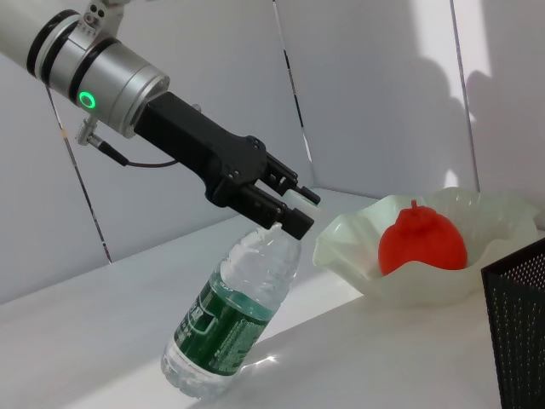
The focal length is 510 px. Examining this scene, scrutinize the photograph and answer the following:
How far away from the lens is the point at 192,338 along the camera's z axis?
397 millimetres

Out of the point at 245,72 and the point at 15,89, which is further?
the point at 245,72

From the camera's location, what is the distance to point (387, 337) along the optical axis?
44.6 cm

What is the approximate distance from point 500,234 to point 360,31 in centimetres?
35.1

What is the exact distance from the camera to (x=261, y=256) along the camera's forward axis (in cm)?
38.7

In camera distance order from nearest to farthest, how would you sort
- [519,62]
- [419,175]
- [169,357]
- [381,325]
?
[169,357], [381,325], [519,62], [419,175]

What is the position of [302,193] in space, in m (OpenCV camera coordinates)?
(0.020, -0.010, 0.420)

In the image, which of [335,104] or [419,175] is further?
[335,104]

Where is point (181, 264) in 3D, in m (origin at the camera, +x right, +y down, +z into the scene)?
(-0.142, 0.087, 0.762)

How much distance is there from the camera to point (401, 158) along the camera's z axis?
0.740m

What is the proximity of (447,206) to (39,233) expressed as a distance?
60.6cm

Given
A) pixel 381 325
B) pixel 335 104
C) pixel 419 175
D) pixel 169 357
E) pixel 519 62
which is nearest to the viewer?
pixel 169 357

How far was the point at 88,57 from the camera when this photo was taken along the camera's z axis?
349mm

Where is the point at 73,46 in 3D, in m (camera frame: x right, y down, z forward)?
(-0.136, -0.106, 0.347)

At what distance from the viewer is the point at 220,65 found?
0.884 meters

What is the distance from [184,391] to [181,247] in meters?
0.449

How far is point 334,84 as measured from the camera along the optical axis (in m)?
0.825

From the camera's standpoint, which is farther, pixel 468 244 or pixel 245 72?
pixel 245 72

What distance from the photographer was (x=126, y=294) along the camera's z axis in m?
0.699

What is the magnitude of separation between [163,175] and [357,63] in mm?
367

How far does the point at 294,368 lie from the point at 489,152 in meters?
0.344

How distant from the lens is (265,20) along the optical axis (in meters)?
0.902

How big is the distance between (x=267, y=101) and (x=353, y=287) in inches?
19.75
